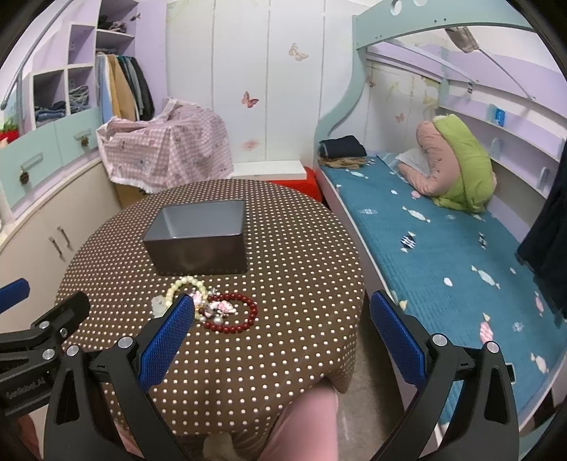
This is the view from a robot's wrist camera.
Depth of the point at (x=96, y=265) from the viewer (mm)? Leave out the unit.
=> 307
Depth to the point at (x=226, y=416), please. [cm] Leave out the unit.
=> 15.1
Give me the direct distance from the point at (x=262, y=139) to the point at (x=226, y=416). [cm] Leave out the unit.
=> 171.4
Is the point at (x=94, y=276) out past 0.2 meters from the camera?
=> yes
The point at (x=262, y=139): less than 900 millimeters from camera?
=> no
